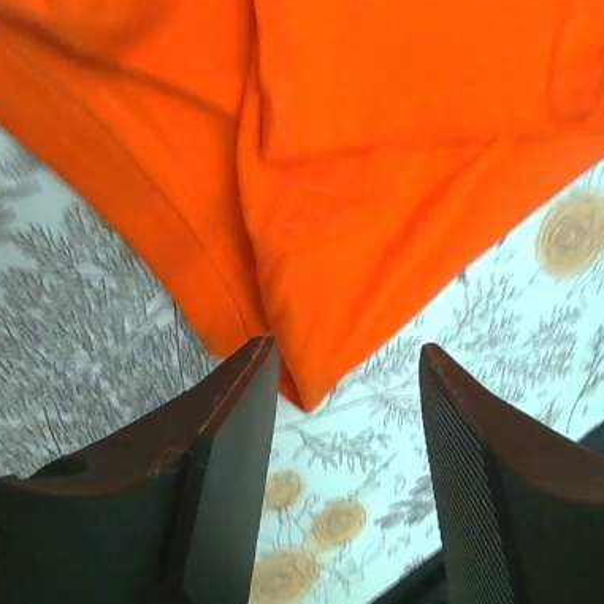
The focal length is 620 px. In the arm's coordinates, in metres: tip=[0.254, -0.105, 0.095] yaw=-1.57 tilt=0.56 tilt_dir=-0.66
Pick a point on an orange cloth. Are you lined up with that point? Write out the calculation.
Orange cloth: at (462, 46)
Going straight down, the gripper lands at: (265, 238)
Error right in the picture ≈ 0.071 m
Error up in the picture ≈ 0.061 m
Picture right, in the arm's axes = (cos(yaw), sin(yaw)) = (cos(-1.57), sin(-1.57)) = (0.001, -1.000)
Picture up, in the arm's axes = (-sin(yaw), cos(yaw)) = (1.000, 0.001)
Move = error right · picture right + error up · picture up = 0.071 · (0.001, -1.000) + 0.061 · (1.000, 0.001) = (0.061, -0.071) m
New position = tip + move = (0.254, -0.105) + (0.061, -0.071) = (0.315, -0.176) m
Length of the move = √(0.061² + (-0.071)²) = 0.094 m
Lined up (within 0.02 m)? 0.094 ≥ 0.02, so no
